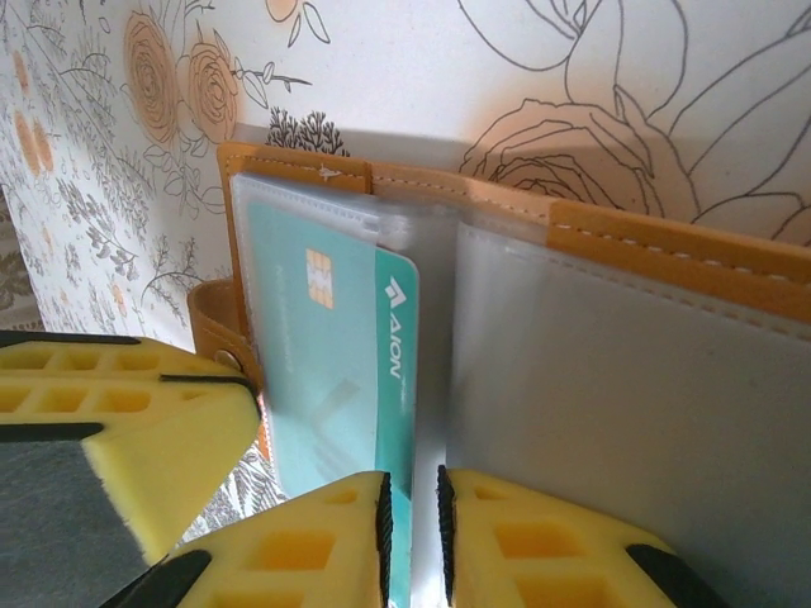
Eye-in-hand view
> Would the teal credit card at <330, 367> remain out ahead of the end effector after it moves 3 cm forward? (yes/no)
no
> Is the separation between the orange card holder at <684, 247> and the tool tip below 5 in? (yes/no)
yes
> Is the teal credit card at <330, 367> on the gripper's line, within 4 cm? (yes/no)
yes
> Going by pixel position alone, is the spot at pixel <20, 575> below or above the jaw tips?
below
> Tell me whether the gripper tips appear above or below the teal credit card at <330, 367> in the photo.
below
